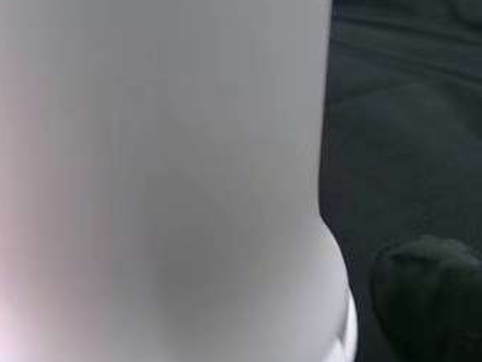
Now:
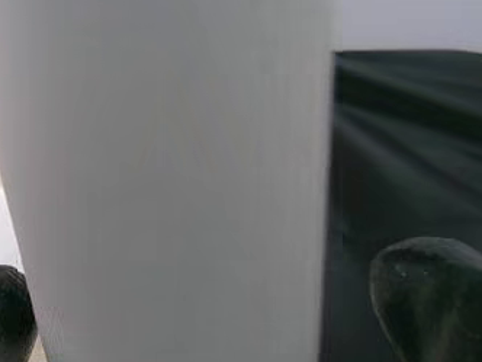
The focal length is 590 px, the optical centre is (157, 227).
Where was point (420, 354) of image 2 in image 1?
on the gripper
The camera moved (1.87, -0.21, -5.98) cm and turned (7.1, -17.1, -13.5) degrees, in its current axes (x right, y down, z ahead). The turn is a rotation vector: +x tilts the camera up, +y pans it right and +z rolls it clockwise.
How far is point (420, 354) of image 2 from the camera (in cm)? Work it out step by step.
In image 1: it moves with the camera, so can't triangulate
Depth by eye ≈ 8.7 cm
